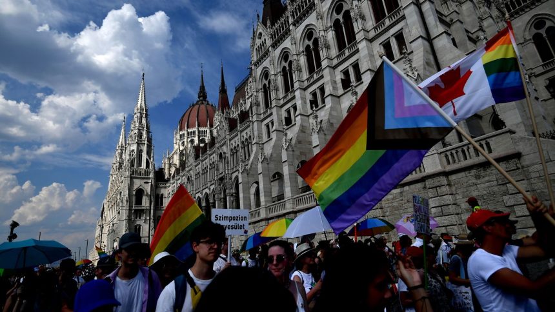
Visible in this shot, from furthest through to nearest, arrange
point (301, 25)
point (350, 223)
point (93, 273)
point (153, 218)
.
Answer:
point (153, 218) > point (301, 25) > point (93, 273) > point (350, 223)

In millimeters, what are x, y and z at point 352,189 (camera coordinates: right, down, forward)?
(1161, 513, 4383)

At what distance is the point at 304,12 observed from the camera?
25.0 meters

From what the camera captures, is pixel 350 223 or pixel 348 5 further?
pixel 348 5

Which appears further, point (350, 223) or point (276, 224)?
point (276, 224)

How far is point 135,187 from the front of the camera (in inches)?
2290

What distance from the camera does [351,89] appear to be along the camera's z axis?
19.8 m

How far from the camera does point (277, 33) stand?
28766mm

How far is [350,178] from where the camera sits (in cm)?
448

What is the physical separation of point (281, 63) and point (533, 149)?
2185 centimetres

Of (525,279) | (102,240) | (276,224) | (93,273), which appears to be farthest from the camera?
(102,240)

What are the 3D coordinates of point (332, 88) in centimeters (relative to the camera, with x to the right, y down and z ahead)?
(405, -500, 2106)

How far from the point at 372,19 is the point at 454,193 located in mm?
13613

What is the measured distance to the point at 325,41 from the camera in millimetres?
22234

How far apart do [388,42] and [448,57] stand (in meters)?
4.62

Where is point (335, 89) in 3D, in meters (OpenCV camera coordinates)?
(4.39, -5.03, 21.36)

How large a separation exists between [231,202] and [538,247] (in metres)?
31.9

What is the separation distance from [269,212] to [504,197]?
1555cm

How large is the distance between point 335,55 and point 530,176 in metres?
15.3

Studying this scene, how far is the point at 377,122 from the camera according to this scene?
165 inches

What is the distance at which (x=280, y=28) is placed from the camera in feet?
93.2

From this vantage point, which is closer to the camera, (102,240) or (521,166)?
(521,166)

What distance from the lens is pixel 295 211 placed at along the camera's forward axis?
1938cm
